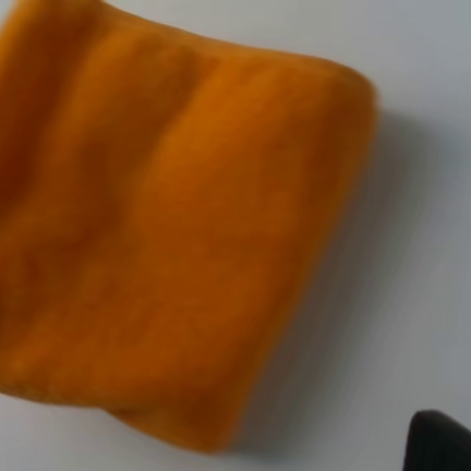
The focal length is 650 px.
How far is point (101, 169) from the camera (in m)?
0.285
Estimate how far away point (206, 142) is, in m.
0.270
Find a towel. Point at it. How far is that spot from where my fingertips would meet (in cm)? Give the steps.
Where the fingertips would meet: at (181, 434), depth ≈ 12.0 cm
Towel: at (106, 244), depth ≈ 27.7 cm
Forward = object depth - fingertip depth = 27.7 - 12.0 = 15.7 cm
Right of the fingertips ≈ -2.6 cm
Down from the fingertips ≈ -4.0 cm
Total distance = √(forward² + right² + down²) = √(15.7² + (-2.6)² + (-4.0)²) = 16.4 cm
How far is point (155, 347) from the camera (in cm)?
25.8
